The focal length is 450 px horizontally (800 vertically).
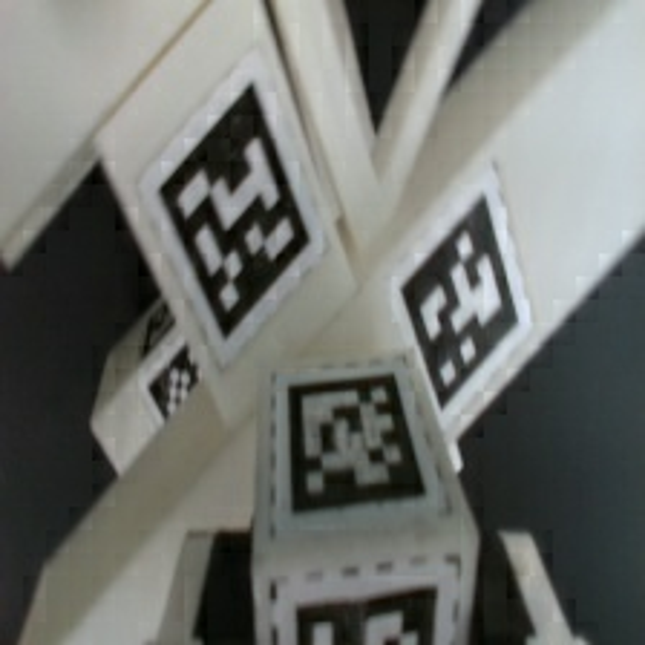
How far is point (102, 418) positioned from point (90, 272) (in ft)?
0.112

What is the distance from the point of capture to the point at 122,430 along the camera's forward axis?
0.575 ft

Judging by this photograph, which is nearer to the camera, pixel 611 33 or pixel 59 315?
pixel 611 33

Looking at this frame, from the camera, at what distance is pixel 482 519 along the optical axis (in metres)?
0.222

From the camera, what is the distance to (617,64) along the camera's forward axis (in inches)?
4.66

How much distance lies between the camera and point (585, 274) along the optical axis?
12.7 centimetres

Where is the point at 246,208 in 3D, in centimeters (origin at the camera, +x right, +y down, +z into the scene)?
(-1.9, -1.4, 10.7)

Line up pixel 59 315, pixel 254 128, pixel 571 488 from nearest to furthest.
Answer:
pixel 254 128
pixel 59 315
pixel 571 488

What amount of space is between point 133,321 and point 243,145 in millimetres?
108

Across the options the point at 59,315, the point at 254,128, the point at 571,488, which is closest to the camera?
the point at 254,128

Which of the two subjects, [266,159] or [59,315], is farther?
[59,315]

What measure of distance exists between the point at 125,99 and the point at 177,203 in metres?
0.016

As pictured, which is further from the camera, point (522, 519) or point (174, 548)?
point (522, 519)

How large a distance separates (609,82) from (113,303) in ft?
0.582

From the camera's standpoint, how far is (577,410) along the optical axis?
0.215 meters

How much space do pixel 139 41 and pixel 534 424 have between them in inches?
7.47

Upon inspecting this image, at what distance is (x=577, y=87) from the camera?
0.118m

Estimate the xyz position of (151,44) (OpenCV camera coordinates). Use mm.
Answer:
(-37, -33, 97)

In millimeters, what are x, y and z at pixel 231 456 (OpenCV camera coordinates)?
(-25, 20, 119)

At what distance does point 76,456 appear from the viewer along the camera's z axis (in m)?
0.200

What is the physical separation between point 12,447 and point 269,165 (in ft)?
0.524

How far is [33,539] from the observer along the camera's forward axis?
0.208 m

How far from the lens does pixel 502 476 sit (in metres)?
0.218
